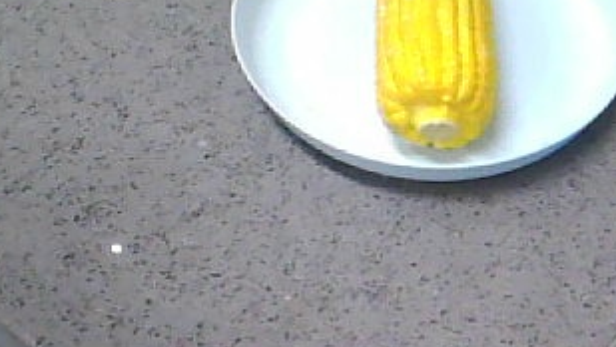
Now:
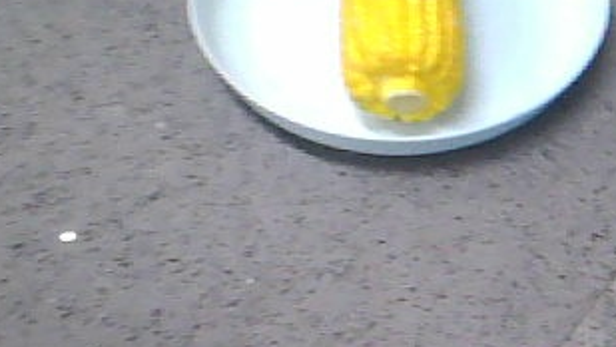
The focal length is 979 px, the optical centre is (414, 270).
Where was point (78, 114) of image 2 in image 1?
[125, 131]
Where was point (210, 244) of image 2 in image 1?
[249, 263]
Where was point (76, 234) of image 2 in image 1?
[123, 246]
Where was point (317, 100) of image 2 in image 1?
[353, 125]
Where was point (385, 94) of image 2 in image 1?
[419, 123]
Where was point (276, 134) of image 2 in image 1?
[313, 156]
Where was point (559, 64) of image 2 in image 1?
[586, 97]
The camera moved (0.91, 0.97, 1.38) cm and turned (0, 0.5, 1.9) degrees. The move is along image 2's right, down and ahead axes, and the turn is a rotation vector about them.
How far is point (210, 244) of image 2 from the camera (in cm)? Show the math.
Match in image 1: (249, 263)
Lens distortion: small
Corrected for the turn = (249, 263) rotated by (0, -0.5, -1.9) degrees = (240, 269)
Disparity in x = 240 - 210 = 30 px
Pixels from centre = 240 - 414 = -174 px
Depth = (focal length * move right - pixels from centre * move ahead) / disparity = (979 * 0.91 - (-174) * 1.38) / 30 = (890.89 - (-240.12)) / 30 = 1131.01 / 30 = 37.7 cm
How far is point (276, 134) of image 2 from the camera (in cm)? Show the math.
Match in image 1: (313, 156)
Lens distortion: small
Corrected for the turn = (313, 156) rotated by (0, -0.5, -1.9) degrees = (301, 159)
Disparity in x = 301 - 276 = 25 px
Pixels from centre = 301 - 414 = -113 px
Depth = (focal length * move right - pixels from centre * move ahead) / disparity = (979 * 0.91 - (-113) * 1.38) / 25 = (890.89 - (-155.94)) / 25 = 1046.83 / 25 = 41.9 cm
